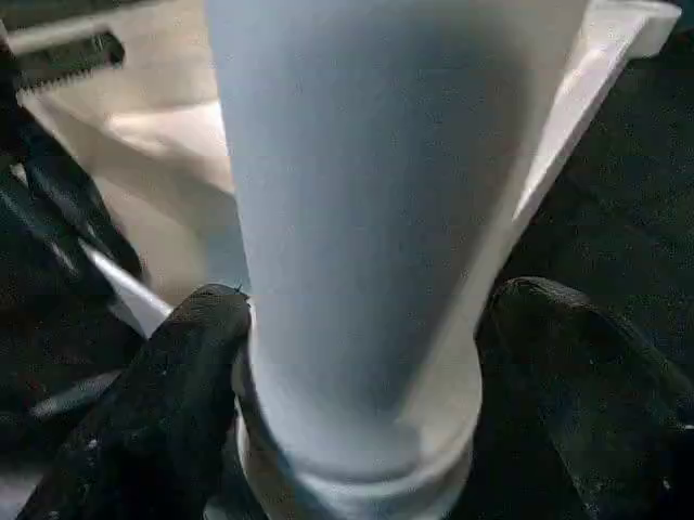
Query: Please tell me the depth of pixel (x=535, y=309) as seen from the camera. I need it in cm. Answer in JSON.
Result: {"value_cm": 8.3}
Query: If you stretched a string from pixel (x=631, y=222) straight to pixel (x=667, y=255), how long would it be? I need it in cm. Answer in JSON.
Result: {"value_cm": 2.0}
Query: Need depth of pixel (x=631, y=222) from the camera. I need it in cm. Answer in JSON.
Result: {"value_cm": 17.9}
